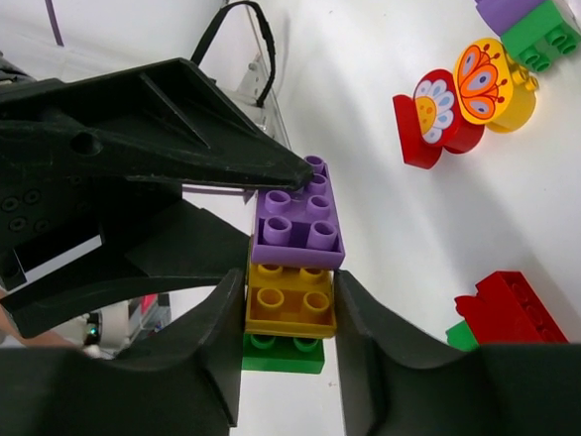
Query: If you trim the photo inward from its right edge, which gets cut off first, the green brick at 546,34 or the purple brick at 297,234?
Result: the green brick
Query: If the gripper drifted off the purple brick at 297,234 and ended up over the red lego at 505,313, which way did it drift, left or right?
Result: right
Query: A laser rangefinder at the camera fires one pulse that strikes both the red lego at 505,313 and the purple brick at 297,234. Does the reflection off the red lego at 505,313 come back later?
Result: yes
Query: To centre the green brick at 546,34 in a zoomed-in view, which direction should the view window pan, left or right?
Result: right
Query: Suppose one were moved onto the camera's line of sight to the other, both keeping their distances. Which of the purple brick at 297,234 or the green brick at 546,34 would be blocked?
Result: the green brick
